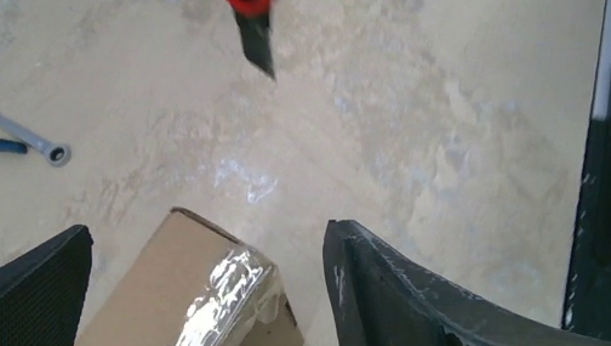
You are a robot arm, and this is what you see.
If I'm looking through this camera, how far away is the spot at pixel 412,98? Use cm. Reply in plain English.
The estimated depth of the spot at pixel 412,98 from the camera is 49.6 centimetres.
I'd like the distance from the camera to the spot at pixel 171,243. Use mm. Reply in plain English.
Along the camera's viewing axis, the spot at pixel 171,243 is 247 millimetres out.
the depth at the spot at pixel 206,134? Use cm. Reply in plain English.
The camera is separated from the spot at pixel 206,134 by 49.8 centimetres.
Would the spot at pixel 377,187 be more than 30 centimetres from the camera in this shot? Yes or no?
yes
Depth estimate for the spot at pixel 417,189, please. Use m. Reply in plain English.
The distance between the lens and the spot at pixel 417,189 is 0.453 metres.
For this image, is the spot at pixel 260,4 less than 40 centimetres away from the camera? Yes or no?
yes
